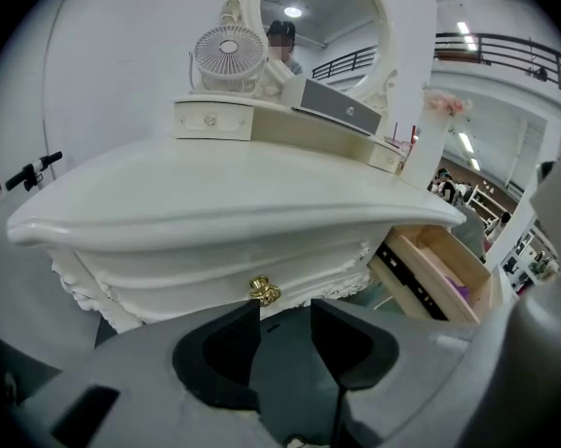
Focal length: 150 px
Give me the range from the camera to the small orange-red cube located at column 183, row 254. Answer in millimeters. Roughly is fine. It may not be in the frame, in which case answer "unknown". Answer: unknown
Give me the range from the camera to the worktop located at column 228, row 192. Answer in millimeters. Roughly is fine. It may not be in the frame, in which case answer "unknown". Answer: 93 millimetres
